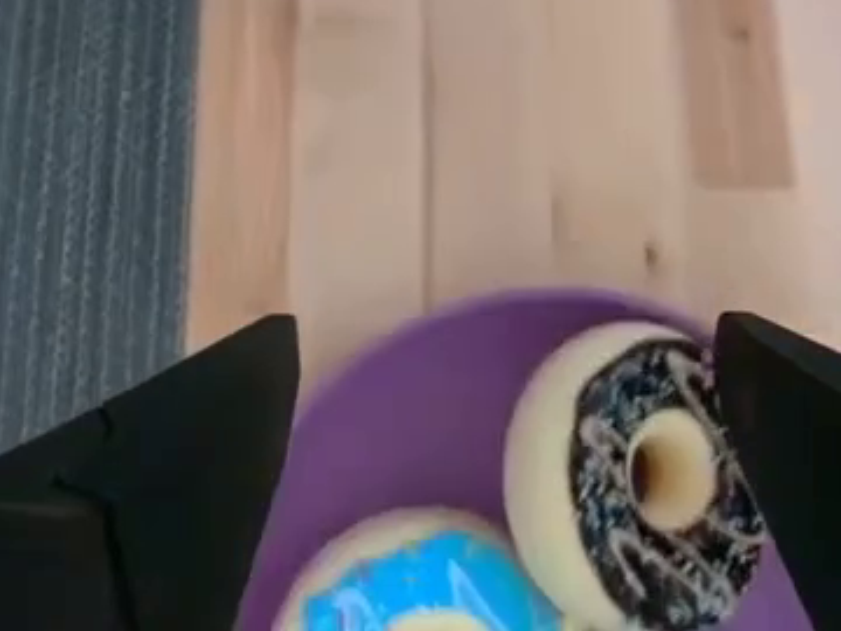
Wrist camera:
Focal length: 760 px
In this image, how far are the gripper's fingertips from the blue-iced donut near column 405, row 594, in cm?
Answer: 11
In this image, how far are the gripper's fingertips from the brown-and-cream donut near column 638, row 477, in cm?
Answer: 11
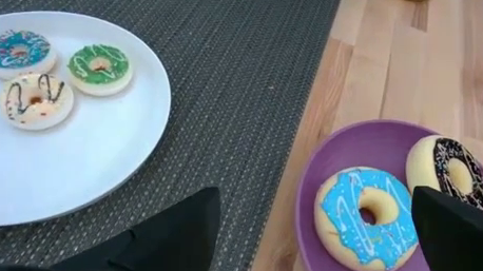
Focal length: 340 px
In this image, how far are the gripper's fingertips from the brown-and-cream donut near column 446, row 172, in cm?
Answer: 20
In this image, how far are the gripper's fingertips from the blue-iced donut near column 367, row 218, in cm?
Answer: 17
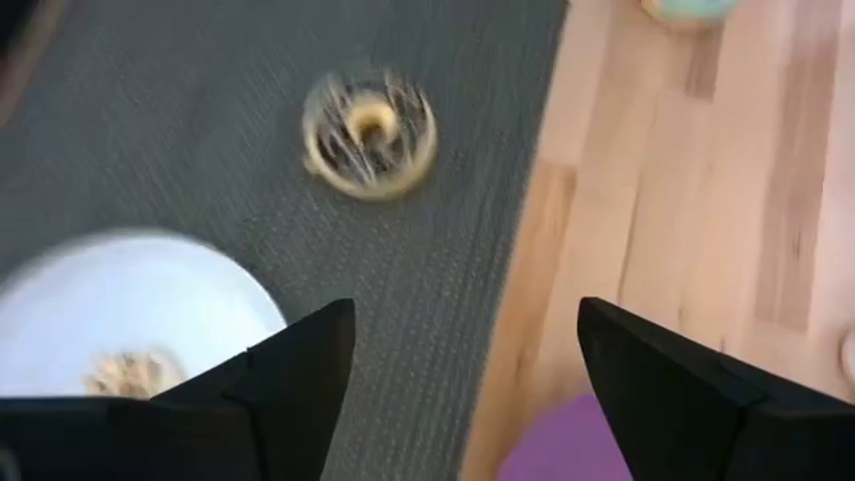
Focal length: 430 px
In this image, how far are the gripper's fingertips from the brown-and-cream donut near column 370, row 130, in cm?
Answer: 18
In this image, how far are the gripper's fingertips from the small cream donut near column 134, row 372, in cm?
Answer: 22
